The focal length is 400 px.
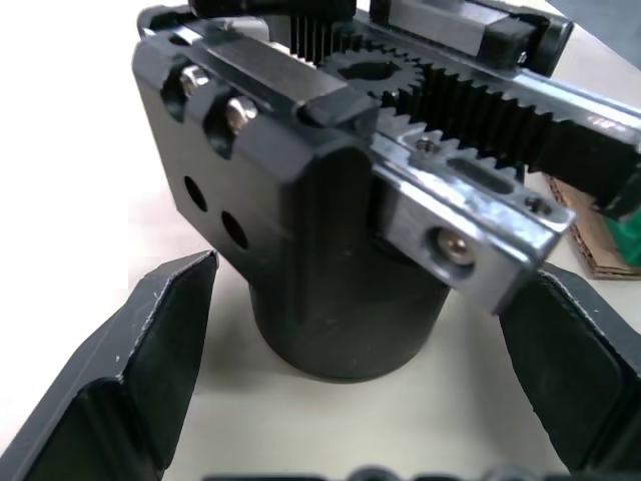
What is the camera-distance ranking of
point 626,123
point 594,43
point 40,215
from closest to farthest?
point 626,123, point 40,215, point 594,43

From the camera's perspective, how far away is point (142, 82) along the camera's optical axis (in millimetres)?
65

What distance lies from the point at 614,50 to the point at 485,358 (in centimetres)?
22.5

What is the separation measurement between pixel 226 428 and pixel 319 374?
22mm

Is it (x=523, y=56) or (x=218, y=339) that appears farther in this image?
(x=218, y=339)

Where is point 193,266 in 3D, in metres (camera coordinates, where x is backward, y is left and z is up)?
(-0.083, 0.026, -0.006)

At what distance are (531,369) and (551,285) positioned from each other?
1.8 cm

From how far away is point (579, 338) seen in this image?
0.066m

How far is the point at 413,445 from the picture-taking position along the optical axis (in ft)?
0.259

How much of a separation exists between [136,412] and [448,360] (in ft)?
0.219

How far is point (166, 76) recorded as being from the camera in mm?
61

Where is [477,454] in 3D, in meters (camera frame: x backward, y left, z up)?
(-0.078, -0.031, -0.043)

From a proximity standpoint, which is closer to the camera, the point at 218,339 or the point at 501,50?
the point at 501,50

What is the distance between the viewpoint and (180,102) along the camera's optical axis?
0.207 ft

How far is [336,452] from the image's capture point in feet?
0.256

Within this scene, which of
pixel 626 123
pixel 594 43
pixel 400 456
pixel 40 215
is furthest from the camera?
pixel 594 43

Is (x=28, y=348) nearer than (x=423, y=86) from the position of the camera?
No

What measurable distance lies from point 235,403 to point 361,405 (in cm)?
2.7

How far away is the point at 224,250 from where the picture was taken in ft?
0.241

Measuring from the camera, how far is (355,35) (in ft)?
0.230

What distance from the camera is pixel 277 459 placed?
7.6cm

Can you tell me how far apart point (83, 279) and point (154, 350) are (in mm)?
54

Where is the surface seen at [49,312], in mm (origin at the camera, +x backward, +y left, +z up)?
(-97, 67, -18)
